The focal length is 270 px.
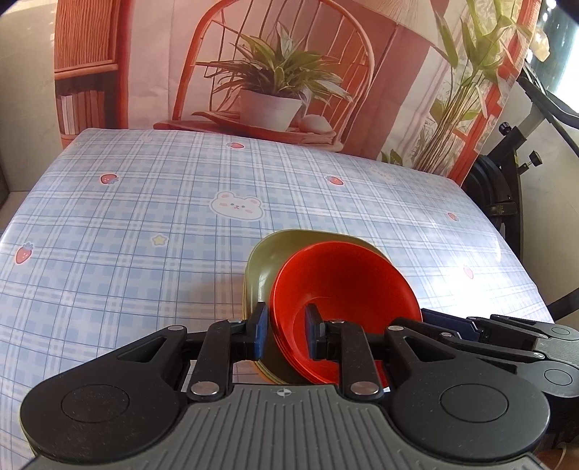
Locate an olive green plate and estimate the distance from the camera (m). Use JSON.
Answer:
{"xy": [268, 260], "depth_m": 0.223}

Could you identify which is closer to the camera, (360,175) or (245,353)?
(245,353)

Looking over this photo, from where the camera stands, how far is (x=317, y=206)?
0.38 metres

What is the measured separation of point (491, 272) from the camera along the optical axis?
39.0 centimetres

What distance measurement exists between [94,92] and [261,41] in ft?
1.23

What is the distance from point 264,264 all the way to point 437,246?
32.1cm

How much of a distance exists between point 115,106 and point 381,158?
701 mm

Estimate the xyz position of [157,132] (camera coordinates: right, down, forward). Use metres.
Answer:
(-0.233, -0.206, 0.434)

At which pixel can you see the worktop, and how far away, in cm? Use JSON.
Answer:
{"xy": [145, 224], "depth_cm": 27.8}

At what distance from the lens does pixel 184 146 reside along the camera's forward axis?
1.352ft

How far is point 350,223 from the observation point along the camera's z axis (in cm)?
37.3

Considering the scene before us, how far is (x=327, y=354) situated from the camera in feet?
0.33

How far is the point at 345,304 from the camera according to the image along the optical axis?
0.672 feet

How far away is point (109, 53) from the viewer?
36.3cm

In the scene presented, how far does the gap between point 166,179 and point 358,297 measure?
29.0 centimetres

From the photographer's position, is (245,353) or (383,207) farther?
(383,207)

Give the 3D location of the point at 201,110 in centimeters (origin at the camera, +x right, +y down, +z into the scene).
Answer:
(-18.3, -29.5, 52.8)

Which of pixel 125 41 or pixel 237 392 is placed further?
pixel 125 41

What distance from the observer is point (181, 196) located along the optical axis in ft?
1.07
